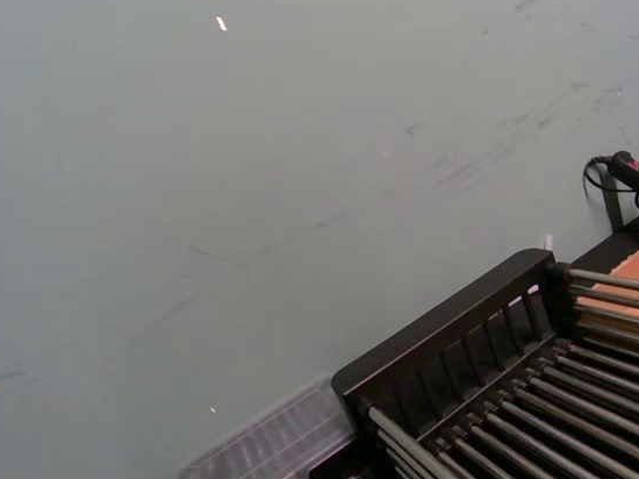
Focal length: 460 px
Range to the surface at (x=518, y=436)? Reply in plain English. Around 35.4 centimetres.
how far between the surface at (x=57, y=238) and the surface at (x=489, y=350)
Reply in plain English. Somewhere around 37.8 centimetres.
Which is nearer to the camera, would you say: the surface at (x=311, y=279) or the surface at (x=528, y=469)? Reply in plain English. That's the surface at (x=528, y=469).
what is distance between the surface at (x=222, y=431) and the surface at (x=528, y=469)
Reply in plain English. Close to 27.0 centimetres.
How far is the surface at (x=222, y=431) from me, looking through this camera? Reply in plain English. Estimated at 44.6 centimetres.
